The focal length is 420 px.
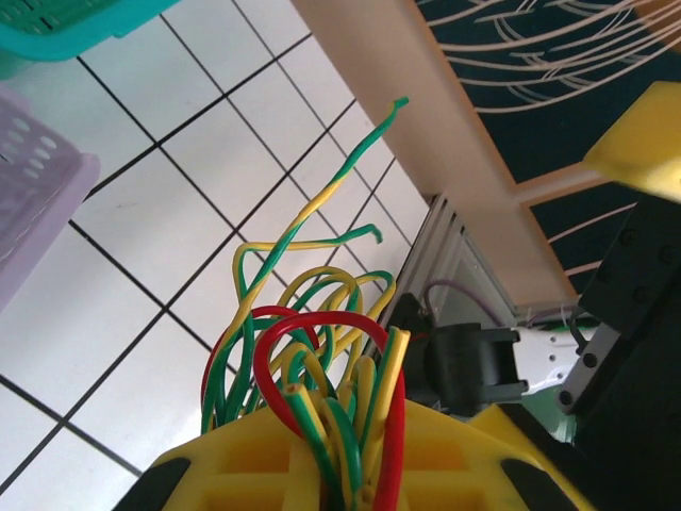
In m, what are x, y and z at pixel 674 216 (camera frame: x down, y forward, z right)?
(-0.014, 0.143, 0.115)

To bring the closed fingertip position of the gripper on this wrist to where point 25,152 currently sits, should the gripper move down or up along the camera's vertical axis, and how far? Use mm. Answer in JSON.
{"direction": "up", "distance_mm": 98}

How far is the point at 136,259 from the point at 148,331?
57 millimetres

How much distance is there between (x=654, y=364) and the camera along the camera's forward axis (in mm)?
146

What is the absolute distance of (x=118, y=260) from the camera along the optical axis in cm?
31.7

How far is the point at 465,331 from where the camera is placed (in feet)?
1.33

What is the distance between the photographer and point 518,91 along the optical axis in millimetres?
542

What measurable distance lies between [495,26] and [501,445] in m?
0.56

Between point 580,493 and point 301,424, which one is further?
point 580,493

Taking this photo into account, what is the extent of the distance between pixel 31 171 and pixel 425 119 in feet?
1.65

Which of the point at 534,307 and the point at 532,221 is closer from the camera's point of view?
the point at 532,221

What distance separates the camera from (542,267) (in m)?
0.71

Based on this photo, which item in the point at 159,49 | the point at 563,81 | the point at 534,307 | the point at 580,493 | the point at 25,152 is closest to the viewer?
the point at 580,493

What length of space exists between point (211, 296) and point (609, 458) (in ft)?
0.98

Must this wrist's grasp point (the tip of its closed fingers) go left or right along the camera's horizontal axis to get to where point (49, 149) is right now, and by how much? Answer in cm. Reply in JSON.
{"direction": "left", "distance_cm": 16.9}

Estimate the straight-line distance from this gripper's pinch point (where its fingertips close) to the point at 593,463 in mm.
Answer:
121

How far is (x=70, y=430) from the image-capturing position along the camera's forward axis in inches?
10.75

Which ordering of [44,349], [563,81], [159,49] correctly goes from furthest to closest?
[563,81]
[159,49]
[44,349]

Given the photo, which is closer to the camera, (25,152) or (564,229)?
(25,152)

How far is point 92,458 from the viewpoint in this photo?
0.28 meters

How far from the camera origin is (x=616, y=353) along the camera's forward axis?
16.0cm

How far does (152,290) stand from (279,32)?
348mm

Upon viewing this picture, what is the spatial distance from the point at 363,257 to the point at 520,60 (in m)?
0.31

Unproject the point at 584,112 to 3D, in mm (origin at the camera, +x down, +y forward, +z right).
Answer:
(-184, 526, 311)

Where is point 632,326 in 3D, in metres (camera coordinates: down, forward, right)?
(0.025, 0.151, 0.107)

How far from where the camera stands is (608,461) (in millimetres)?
154

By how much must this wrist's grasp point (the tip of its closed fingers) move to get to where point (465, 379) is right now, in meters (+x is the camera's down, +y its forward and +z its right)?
(0.080, 0.299, 0.118)
